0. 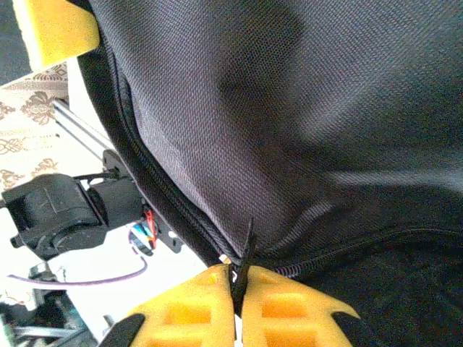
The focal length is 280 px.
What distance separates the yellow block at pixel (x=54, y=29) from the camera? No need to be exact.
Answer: 0.12 m
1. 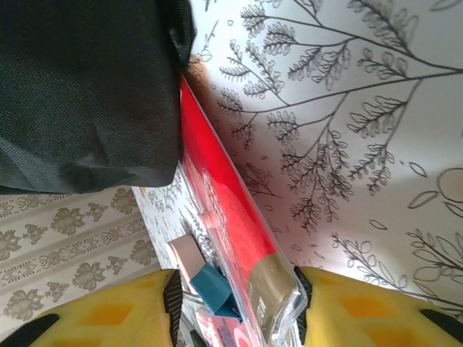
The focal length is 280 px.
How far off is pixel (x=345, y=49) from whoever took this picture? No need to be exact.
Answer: 0.08 m
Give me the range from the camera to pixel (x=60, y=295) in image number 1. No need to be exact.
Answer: 0.64 m
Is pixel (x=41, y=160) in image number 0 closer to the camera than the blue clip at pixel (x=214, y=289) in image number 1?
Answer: no
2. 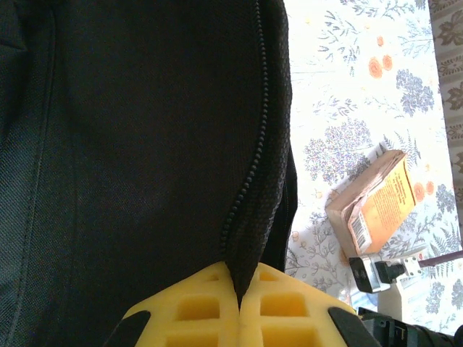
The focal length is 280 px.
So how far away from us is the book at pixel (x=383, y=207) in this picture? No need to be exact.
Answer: 0.42 m
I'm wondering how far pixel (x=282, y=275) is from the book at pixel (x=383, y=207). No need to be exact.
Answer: 0.40 m
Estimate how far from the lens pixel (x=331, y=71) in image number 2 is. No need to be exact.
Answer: 0.41 m
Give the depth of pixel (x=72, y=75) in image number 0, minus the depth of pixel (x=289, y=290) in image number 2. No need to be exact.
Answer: 0.40 m
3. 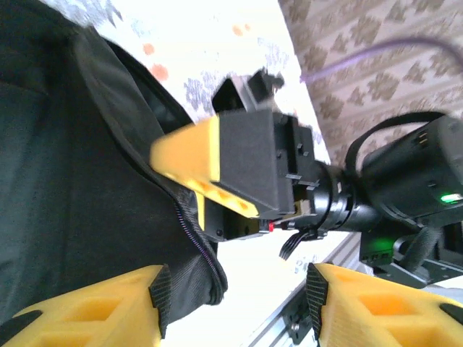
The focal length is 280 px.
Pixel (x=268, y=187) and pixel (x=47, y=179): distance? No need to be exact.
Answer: 0.17 m
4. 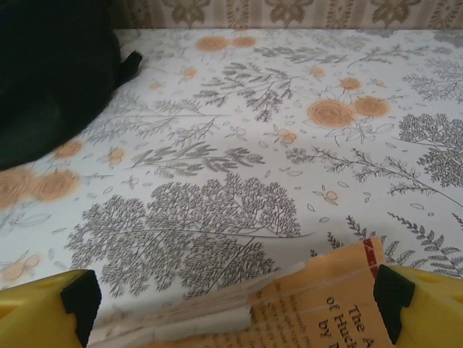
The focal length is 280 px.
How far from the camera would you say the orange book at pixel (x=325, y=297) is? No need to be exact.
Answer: 0.13 m
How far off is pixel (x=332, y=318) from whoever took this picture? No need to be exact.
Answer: 0.13 m
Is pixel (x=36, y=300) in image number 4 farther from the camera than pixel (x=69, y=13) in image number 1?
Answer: no
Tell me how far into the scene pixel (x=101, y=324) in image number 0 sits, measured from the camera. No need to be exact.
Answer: 0.69 m
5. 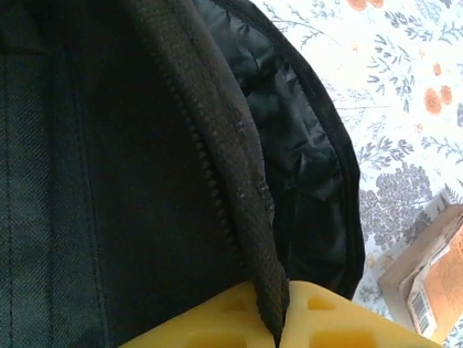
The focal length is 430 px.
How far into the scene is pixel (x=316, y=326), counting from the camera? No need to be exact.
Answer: 0.07 m
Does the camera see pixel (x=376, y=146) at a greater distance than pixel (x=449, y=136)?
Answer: no
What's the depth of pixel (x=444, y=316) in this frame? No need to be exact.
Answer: 0.48 m
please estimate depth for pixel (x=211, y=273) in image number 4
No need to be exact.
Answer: 0.17 m
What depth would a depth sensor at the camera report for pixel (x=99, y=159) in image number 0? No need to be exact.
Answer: 0.48 m
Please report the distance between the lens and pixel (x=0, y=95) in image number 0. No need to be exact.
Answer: 0.49 m
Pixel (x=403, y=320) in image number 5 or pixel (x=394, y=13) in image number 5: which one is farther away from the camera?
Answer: pixel (x=394, y=13) in image number 5
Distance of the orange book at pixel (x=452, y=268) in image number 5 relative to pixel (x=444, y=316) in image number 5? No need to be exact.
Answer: 0.06 m
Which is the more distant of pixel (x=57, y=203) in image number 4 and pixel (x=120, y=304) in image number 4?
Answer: pixel (x=57, y=203) in image number 4
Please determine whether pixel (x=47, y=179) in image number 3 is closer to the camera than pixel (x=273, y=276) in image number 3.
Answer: yes
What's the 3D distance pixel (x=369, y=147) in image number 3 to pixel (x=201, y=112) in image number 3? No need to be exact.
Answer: 0.48 m
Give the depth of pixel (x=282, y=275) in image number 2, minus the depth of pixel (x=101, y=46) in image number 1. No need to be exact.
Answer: -0.06 m
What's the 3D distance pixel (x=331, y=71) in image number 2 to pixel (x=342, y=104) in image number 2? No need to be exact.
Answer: 0.05 m
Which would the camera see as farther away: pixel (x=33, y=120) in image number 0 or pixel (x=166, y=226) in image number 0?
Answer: pixel (x=33, y=120) in image number 0
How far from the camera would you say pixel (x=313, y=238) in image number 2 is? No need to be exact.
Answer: 0.38 m
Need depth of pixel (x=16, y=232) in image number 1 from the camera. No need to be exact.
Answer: 0.62 m
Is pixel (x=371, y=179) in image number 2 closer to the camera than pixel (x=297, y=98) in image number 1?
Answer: no
